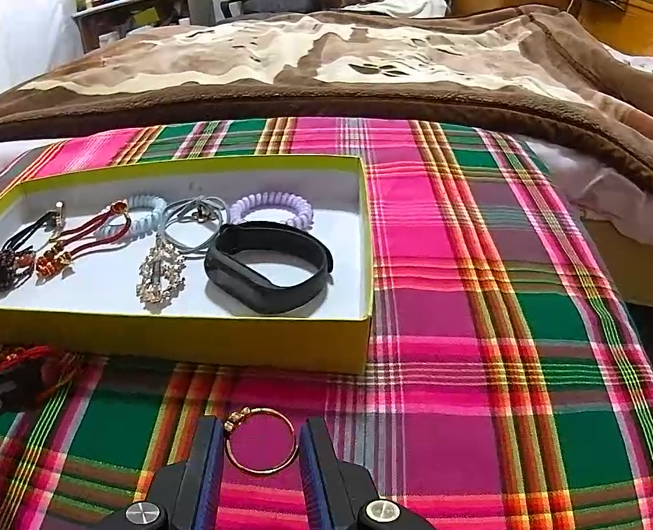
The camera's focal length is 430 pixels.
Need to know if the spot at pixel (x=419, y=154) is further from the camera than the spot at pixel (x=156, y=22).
No
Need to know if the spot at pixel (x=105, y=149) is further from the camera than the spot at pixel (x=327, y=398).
Yes
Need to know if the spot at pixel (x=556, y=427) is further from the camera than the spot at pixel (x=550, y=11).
No
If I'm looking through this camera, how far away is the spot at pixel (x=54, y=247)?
9.5 inches
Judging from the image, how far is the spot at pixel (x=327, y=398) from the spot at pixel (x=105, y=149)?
14.5 inches
